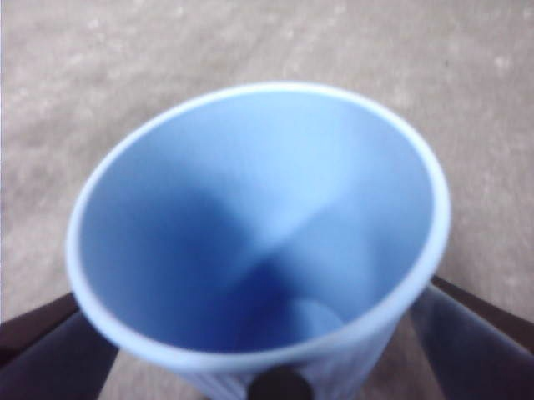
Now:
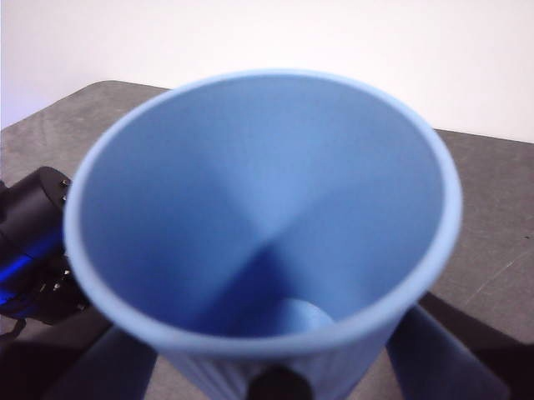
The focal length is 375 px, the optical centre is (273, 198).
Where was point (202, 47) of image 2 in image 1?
out of view
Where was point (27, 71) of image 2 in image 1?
out of view
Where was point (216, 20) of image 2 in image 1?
out of view
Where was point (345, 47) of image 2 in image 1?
out of view
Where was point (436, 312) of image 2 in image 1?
on the gripper
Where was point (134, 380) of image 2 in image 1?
on the gripper
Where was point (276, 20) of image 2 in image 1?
out of view
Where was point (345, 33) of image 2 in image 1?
out of view
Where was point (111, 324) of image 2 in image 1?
on the gripper
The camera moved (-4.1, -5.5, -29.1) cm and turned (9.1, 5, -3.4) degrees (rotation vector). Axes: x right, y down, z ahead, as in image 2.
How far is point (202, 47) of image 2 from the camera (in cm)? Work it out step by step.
Match in image 1: out of view, so can't triangulate
Depth ≈ 85.6 cm
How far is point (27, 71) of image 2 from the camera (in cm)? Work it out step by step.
Match in image 1: out of view, so can't triangulate
Depth ≈ 108.6 cm
